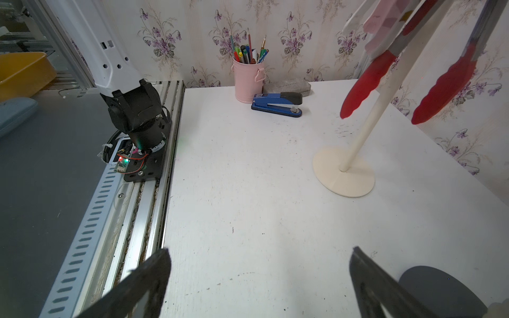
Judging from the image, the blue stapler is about 13.9 centimetres long.
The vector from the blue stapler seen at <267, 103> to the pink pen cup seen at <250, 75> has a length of 8.9 centimetres.
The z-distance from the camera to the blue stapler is 54.0 centimetres.
